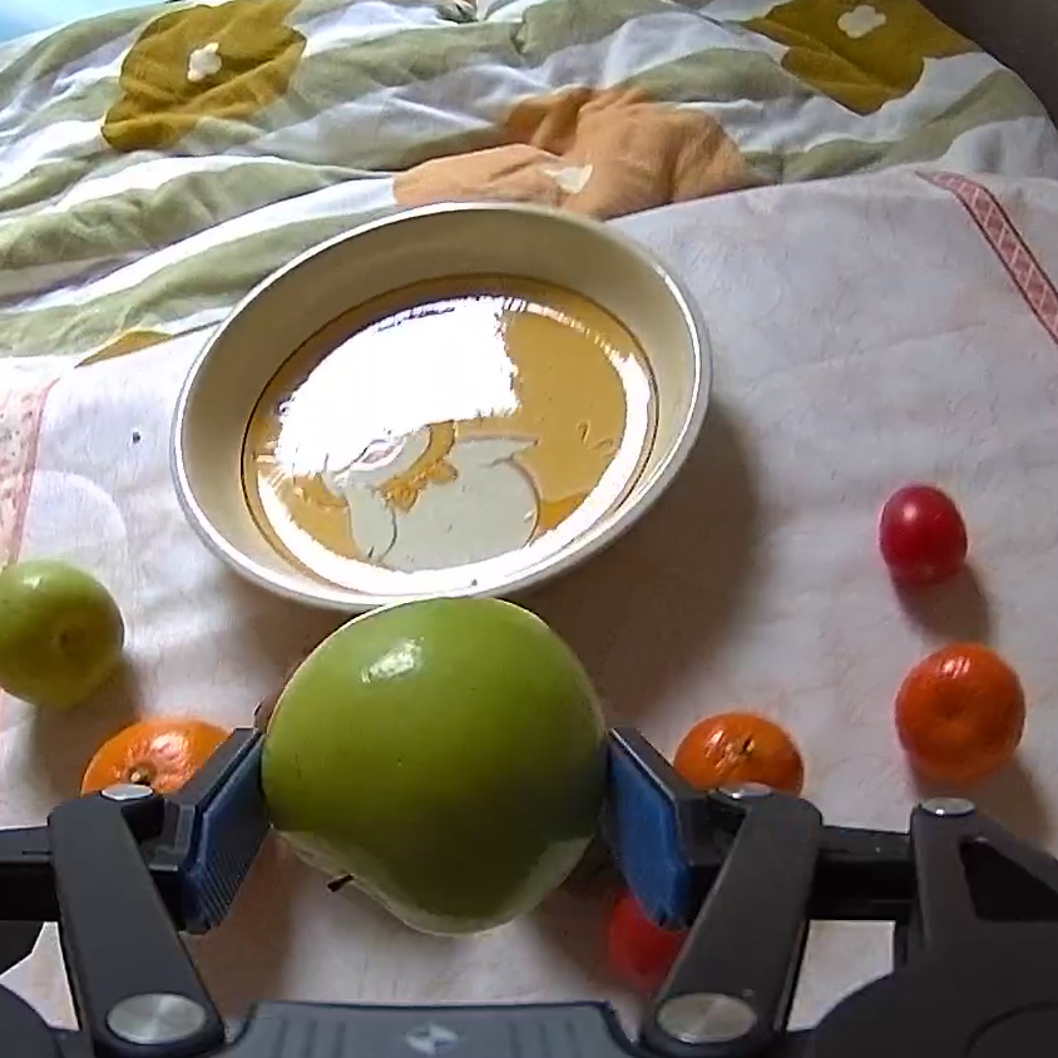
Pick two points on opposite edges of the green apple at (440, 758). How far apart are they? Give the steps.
Real size: about 4.4 cm
Edge pixels: (362, 885), (530, 614)
Apparent size = sqrt((530 - 362)^2 + (885 - 614)^2) = 319 px
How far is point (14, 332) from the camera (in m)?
0.82
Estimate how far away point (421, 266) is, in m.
0.41
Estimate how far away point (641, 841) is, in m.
0.11
